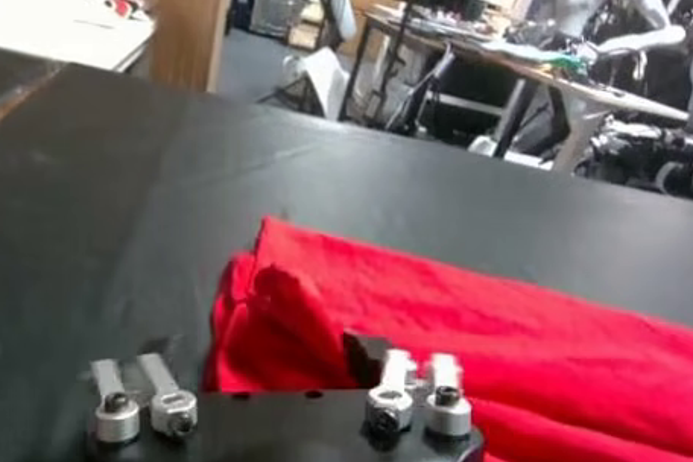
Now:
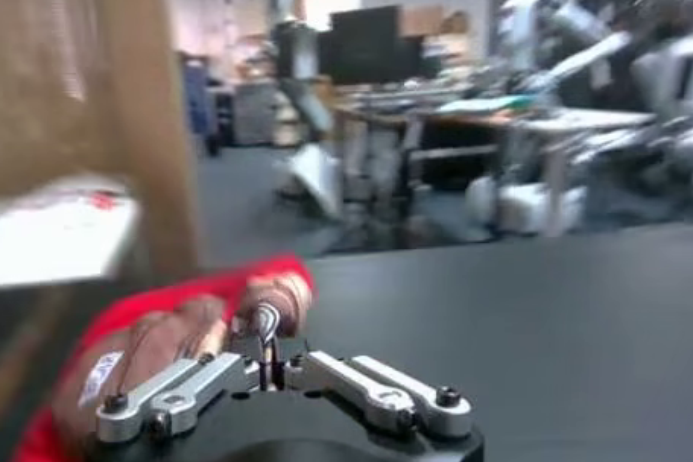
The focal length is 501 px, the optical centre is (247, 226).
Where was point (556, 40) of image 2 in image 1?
[610, 17]
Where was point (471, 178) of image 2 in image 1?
[473, 134]
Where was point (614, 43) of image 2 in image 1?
[669, 36]
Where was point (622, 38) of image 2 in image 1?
[678, 34]
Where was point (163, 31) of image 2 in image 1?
out of view
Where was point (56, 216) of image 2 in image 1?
[66, 4]
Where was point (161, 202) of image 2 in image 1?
[180, 36]
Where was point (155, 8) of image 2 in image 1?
out of view
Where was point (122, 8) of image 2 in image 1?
out of view
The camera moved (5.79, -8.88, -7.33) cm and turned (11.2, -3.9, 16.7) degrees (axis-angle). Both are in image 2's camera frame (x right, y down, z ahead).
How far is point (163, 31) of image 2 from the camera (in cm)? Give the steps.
Match in image 1: out of view, so can't triangulate
Depth by eye ≈ 98.1 cm
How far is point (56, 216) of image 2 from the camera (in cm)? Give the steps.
Match in image 1: (66, 4)
Lens distortion: small
With the camera's turn undone = (66, 4) rotated by (-11.2, 3.9, -16.7) degrees = (74, 166)
Parallax in y = 166 - 216 = -50 px
Pixels from centre = 166 - 226 = -60 px
Depth = (focal length × move down - pixels from centre × move ahead) / parallax = (501 × (-8.88) - (-60) × (-7.33)) / (-50) = (-4448.88 - 439.8) / (-50) = -4888.68 / (-50) = 97.8 cm
